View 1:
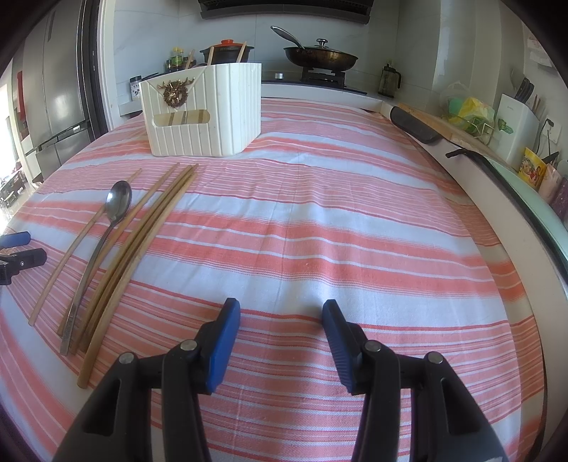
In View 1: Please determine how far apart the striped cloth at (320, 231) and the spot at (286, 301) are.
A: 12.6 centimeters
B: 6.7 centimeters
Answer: B
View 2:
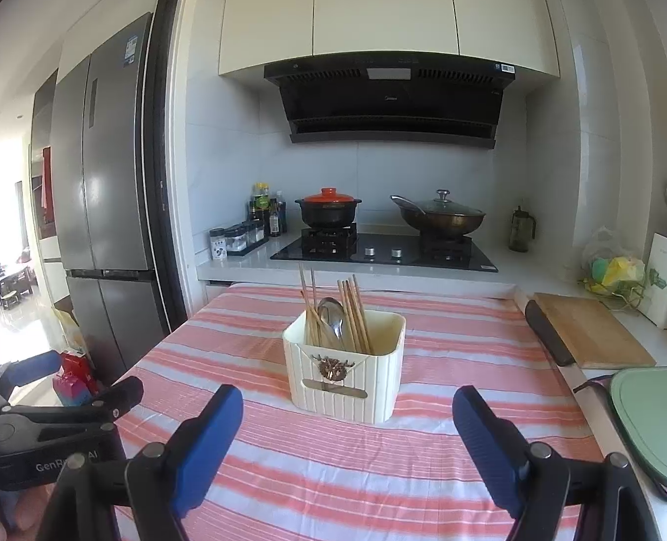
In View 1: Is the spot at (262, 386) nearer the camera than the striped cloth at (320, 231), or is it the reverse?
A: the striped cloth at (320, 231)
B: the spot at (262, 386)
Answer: B
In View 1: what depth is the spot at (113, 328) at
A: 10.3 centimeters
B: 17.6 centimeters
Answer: A
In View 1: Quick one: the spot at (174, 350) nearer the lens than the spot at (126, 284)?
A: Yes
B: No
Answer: A
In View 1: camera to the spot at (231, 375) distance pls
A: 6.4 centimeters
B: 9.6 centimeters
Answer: B
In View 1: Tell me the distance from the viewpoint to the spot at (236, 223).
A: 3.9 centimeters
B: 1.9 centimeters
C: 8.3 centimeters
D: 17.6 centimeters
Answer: D
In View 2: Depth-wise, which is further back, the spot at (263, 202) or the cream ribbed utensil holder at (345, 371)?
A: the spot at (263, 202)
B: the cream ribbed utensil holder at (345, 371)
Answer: A
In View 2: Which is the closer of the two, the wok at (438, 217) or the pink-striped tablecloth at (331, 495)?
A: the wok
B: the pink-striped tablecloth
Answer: B
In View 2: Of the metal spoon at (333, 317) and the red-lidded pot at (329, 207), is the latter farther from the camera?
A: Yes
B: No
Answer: A
